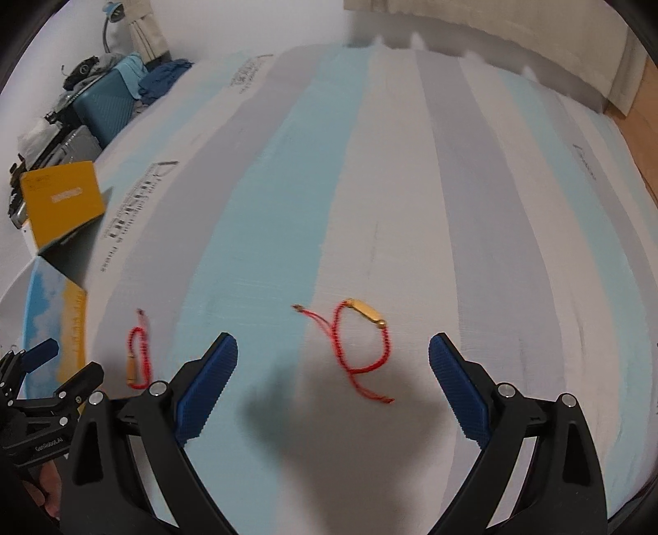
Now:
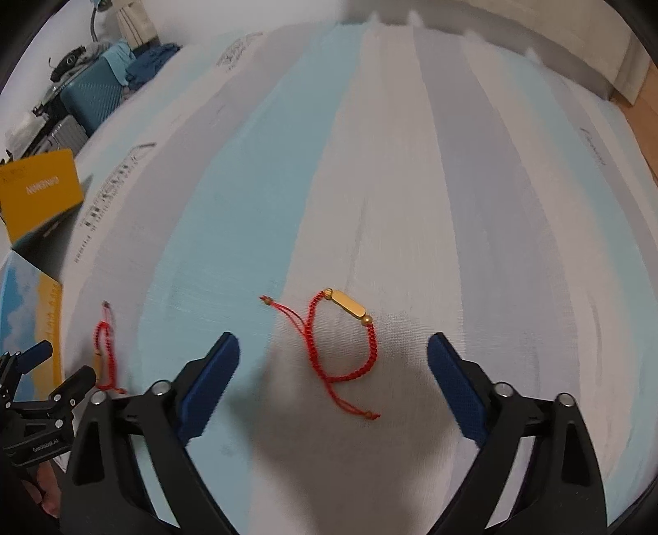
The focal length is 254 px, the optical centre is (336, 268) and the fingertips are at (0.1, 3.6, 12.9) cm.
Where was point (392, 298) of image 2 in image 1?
[402, 304]
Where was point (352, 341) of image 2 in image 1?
[370, 340]
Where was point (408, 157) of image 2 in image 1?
[414, 180]
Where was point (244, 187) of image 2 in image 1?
[271, 208]
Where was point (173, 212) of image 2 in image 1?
[205, 229]
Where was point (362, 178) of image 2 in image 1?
[374, 200]
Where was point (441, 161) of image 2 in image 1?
[442, 182]
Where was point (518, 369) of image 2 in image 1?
[509, 366]
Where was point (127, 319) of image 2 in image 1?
[162, 325]
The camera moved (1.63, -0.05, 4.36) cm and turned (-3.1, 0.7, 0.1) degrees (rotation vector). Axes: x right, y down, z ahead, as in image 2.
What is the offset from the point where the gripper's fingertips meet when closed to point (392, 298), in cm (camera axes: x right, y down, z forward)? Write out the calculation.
In image 1: (402, 304)
Lens distortion: small
With the camera's turn undone = (402, 304) rotated by (3.1, -0.7, -0.1) degrees = (398, 290)
Disparity in y = 290 - 298 = -8 px, too small to triangulate
Estimated depth ≈ 19.5 cm
Right of the camera ≈ 4.5 cm
Down from the camera ≈ 2.3 cm
From the fingertips = (right, down, depth) - fingertips = (4.5, 2.3, 19.5) - (0.1, 3.6, 12.9) = (4.4, -1.3, 6.6) cm
Between the fingers? no
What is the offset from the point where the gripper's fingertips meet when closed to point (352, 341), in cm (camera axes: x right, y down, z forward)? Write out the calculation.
In image 1: (370, 340)
Lens distortion: too large to triangulate
Estimated depth ≈ 18.1 cm
Right of the camera ≈ 1.2 cm
Down from the camera ≈ 5.4 cm
From the fingertips = (right, down, depth) - fingertips = (1.2, 5.4, 18.1) - (0.1, 3.6, 12.9) = (1.1, 1.8, 5.2) cm
Between the fingers? no
